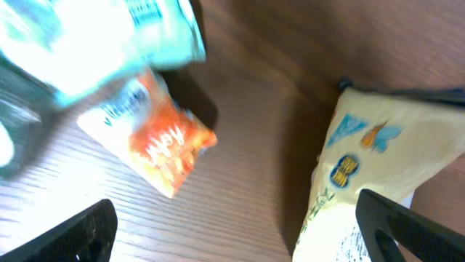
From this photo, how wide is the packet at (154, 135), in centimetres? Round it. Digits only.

5

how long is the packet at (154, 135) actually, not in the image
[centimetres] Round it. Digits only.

8

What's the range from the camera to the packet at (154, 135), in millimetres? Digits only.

138

